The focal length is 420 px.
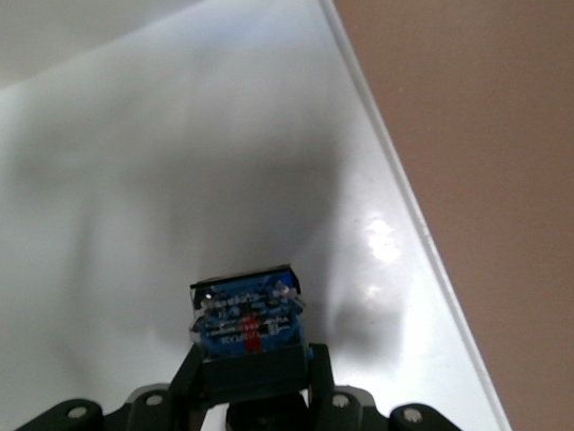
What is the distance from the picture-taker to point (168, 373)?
0.232 m

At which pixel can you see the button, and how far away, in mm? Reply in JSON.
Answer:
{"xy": [247, 324], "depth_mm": 131}

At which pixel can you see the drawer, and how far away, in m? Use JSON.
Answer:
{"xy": [159, 154], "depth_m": 0.234}

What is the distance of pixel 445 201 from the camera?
0.252 meters

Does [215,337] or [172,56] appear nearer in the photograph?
[215,337]

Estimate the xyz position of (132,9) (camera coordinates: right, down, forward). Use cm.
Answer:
(-8.3, -11.0, 22.1)

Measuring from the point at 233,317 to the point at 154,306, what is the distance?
119 millimetres

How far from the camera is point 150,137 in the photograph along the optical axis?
0.234 metres

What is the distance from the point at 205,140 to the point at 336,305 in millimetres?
118

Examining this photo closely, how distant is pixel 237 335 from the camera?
130 mm

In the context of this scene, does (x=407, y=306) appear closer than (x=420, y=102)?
Yes

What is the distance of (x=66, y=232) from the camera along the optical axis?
0.236 m

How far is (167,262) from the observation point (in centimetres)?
23.3

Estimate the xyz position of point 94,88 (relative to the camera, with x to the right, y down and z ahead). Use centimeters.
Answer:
(-10.9, -7.2, 23.5)

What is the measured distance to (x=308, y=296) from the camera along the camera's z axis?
23.0cm

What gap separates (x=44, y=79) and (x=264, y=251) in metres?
0.161

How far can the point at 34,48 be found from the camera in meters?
0.222

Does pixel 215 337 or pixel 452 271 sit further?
pixel 452 271

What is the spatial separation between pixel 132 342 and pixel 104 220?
7.1 cm
